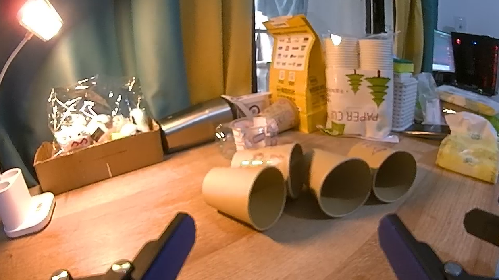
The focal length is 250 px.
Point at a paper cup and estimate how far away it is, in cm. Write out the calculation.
Location: (263, 187)
Endpoints: (205, 200), (285, 197)
Apparent size = √((285 − 205)² + (200 − 197)²) = 80 px
Real size ≈ 9.4 cm
Depth = focal length × real size / apparent size = 250 × 9.4 / 80 = 29.4 cm
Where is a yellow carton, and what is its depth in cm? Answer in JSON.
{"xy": [296, 76], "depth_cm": 51.5}
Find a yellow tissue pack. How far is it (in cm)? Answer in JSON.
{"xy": [468, 152], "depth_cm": 33.0}
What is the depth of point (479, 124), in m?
0.328
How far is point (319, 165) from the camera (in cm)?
28.2
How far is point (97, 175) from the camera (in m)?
0.336
